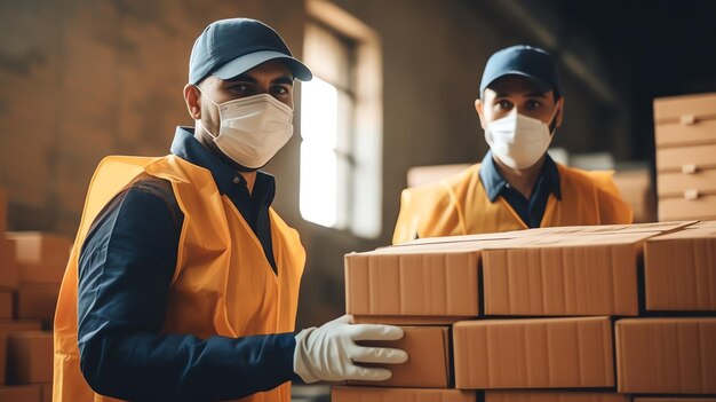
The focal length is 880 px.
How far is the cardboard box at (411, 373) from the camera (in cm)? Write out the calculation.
Opposite edges: (347, 382), (450, 382)
True size ≈ 18.7 cm
Size in pixels = 450 - 347 = 103 px
Depth = focal length · true size / size in pixels = 880 · 18.7 / 103 = 159.8 cm
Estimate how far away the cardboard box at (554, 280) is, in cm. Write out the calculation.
Opposite edges: (483, 279), (637, 274)
True size ≈ 27.0 cm
Size in pixels = √((637 - 483)² + (279 - 274)²) = 154 px
Depth = focal length · true size / size in pixels = 880 · 27.0 / 154 = 154.3 cm
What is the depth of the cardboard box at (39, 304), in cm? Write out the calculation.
Opposite edges: (15, 302), (56, 302)
True size ≈ 18.2 cm
Size in pixels = 56 - 15 = 41 px
Depth = focal length · true size / size in pixels = 880 · 18.2 / 41 = 390.6 cm
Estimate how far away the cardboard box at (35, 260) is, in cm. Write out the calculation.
Opposite edges: (8, 239), (71, 240)
True size ≈ 28.2 cm
Size in pixels = √((71 - 8)² + (240 - 239)²) = 63 px
Depth = focal length · true size / size in pixels = 880 · 28.2 / 63 = 393.9 cm
